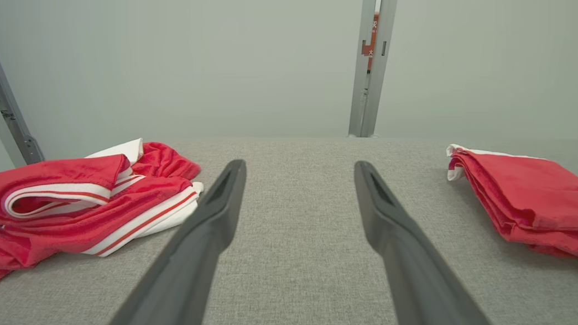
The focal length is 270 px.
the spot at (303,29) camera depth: 25.5 inches
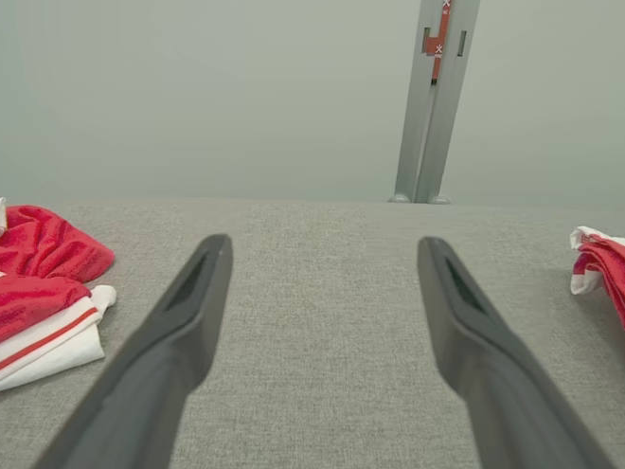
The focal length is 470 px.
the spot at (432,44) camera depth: 25.7 inches
